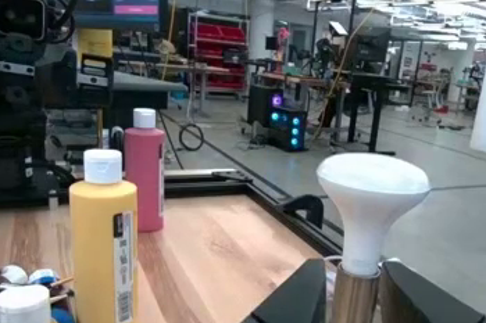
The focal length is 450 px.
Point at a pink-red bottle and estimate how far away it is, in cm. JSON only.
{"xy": [146, 136], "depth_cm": 57.6}
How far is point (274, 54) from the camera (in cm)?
588.3
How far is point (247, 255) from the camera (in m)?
0.583
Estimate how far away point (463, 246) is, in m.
3.154
